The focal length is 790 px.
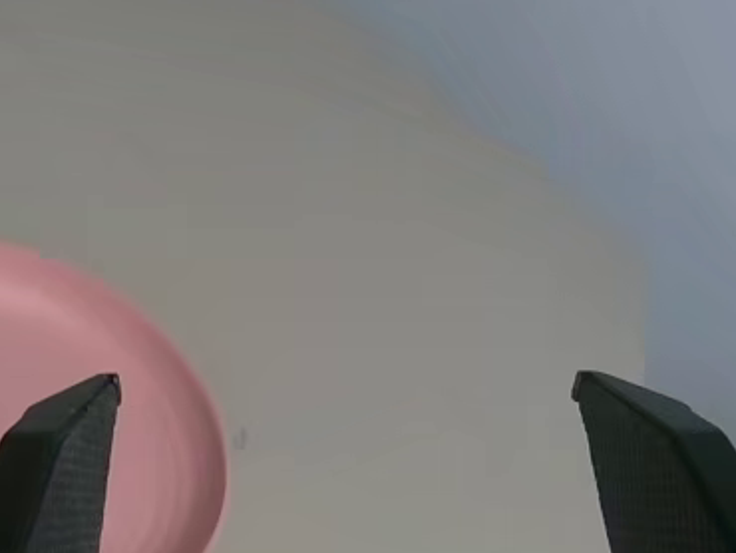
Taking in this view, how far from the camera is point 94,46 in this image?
0.573 metres

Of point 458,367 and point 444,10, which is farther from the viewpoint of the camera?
point 444,10

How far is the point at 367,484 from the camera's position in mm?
394

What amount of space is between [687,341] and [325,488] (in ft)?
2.069

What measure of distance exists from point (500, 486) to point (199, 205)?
0.252m

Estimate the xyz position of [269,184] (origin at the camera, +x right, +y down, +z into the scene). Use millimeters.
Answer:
(-72, -66, 568)

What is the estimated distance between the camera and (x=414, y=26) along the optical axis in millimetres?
854

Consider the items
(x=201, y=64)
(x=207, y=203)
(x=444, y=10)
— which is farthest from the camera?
(x=444, y=10)

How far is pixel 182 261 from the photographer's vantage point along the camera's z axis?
17.49 inches

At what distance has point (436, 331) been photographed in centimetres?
54.1

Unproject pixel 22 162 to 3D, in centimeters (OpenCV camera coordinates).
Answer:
(-19.4, -6.5, 43.1)

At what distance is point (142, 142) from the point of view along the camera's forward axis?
51.6 centimetres

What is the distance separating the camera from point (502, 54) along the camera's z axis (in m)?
0.840

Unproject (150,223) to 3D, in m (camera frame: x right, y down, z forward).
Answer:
(-0.128, -0.031, 0.453)

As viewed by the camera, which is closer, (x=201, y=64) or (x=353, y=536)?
(x=353, y=536)

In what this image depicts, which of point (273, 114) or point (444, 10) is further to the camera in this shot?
point (444, 10)

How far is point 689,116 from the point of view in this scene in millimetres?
816

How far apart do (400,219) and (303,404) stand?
0.851 ft

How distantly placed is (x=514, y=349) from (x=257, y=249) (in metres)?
0.209

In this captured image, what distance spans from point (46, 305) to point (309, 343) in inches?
6.20

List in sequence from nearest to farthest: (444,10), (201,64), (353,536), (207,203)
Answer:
1. (353,536)
2. (207,203)
3. (201,64)
4. (444,10)

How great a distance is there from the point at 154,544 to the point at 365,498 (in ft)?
0.413

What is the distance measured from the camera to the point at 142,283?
16.18 inches
